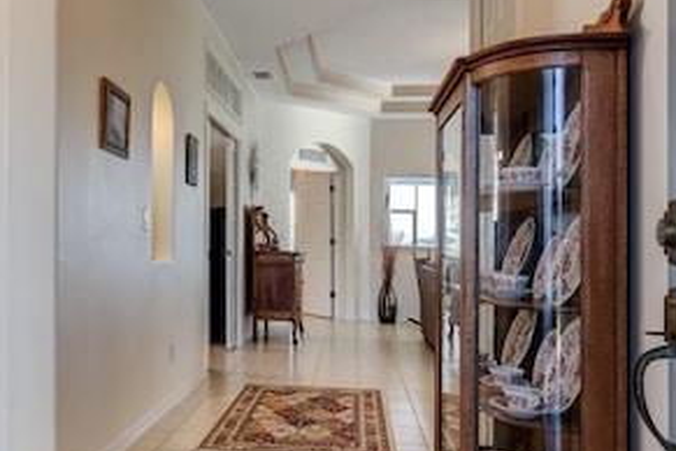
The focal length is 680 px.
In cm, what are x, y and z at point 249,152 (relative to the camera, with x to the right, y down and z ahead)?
(-102, -82, 759)

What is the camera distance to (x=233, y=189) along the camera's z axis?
22.1 feet

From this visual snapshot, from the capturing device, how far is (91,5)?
2.94m

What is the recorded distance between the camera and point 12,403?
8.43 ft

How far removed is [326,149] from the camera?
9733 millimetres

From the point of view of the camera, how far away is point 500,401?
6.33 feet

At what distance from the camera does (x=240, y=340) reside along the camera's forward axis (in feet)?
23.4

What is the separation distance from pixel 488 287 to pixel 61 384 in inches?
68.7

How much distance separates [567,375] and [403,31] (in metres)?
5.14

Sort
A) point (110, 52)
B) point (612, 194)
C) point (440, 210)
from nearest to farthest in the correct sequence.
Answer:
point (612, 194)
point (440, 210)
point (110, 52)

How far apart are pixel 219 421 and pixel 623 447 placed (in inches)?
111

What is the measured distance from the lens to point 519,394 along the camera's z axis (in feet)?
6.26

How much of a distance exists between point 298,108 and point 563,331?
300 inches

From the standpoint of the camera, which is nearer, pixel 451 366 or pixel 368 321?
pixel 451 366

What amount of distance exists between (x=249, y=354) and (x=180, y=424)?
8.75ft

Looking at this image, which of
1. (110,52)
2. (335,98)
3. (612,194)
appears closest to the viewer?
(612,194)

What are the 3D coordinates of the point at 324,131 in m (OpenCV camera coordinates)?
(-0.24, -1.29, 9.45)

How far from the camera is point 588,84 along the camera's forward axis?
5.64 ft

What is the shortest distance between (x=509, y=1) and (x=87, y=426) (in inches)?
102

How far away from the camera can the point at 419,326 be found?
893cm

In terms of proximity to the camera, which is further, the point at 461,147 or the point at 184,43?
the point at 184,43

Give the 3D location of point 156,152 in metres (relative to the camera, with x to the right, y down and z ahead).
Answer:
(-1.22, -0.49, 4.43)

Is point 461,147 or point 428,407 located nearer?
point 461,147
